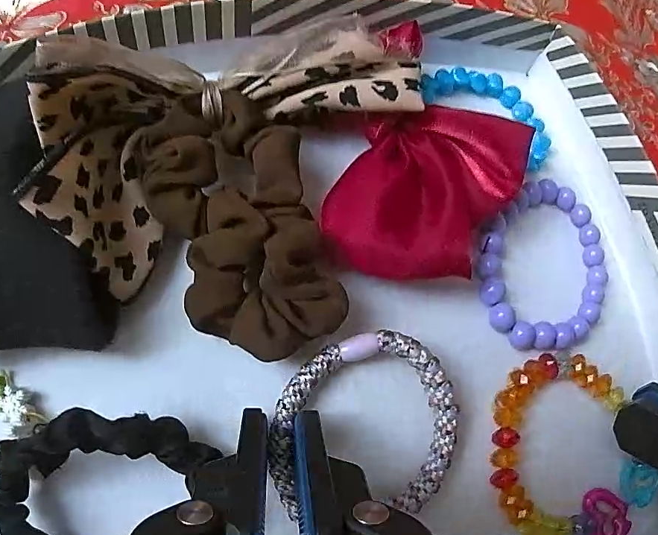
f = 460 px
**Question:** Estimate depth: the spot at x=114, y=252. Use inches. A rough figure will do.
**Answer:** 5 inches

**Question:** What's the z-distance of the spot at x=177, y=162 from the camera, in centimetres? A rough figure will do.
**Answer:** 12 centimetres

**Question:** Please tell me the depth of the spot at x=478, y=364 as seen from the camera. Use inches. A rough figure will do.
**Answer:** 6 inches

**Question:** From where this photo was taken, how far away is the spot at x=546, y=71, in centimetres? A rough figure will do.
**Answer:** 20 centimetres

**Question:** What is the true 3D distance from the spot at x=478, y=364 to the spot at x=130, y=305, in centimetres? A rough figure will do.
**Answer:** 11 centimetres

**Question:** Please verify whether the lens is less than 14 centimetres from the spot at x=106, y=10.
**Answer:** No

